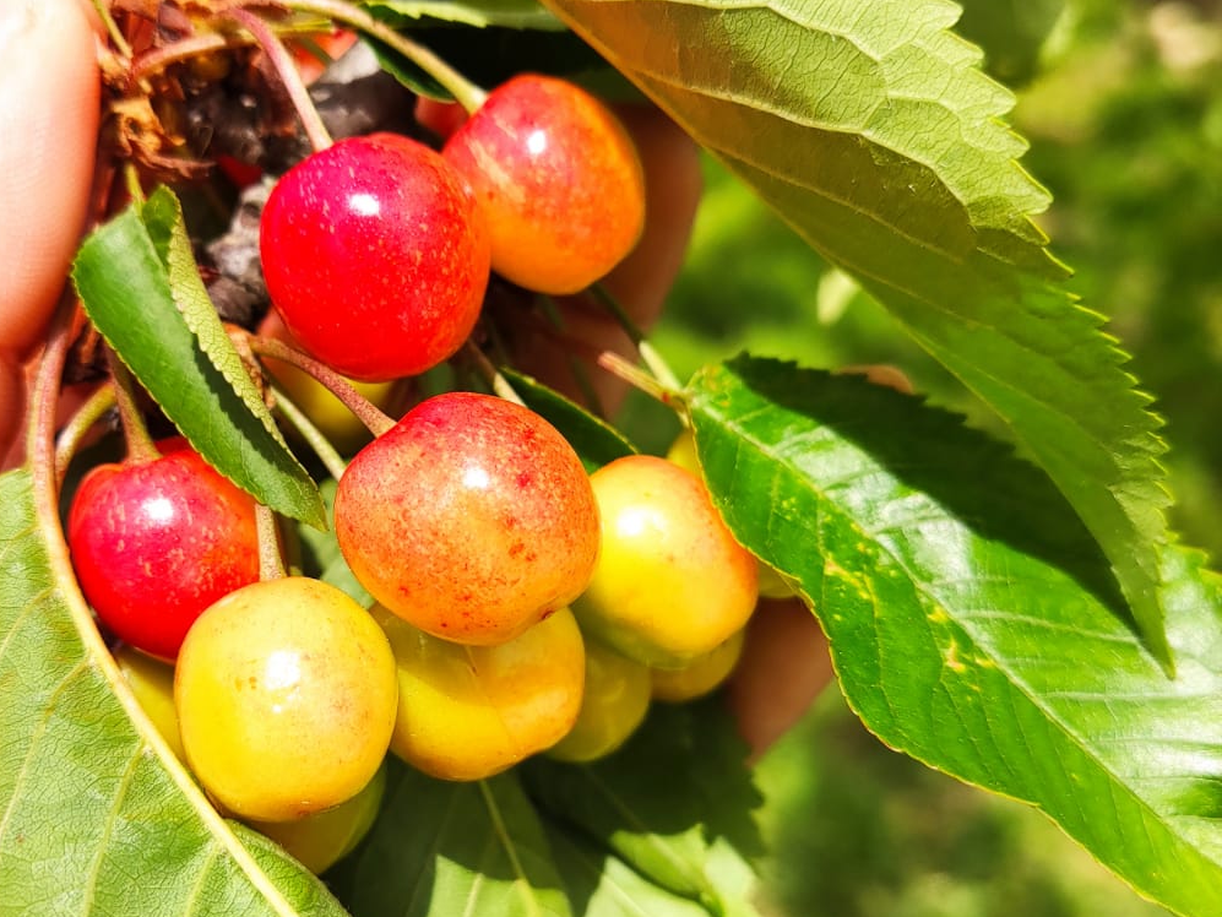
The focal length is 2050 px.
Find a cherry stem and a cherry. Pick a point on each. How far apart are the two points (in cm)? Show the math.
Cherry stem: at (368, 30), depth ≈ 18.2 cm
Cherry: at (470, 519), depth ≈ 15.5 cm
Difference across the image ≈ 4.4 cm
Depth difference = 18.2 - 15.5 = 2.7 cm
Distance = √(difference across the image² + depth difference²) = √(4.4² + 2.7²) = 5.2 cm
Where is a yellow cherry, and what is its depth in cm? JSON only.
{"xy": [286, 699], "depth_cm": 15.6}
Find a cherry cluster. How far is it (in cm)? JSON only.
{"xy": [414, 500], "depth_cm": 15.8}
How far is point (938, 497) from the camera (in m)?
0.17
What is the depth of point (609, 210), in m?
0.17
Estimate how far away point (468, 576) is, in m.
0.16
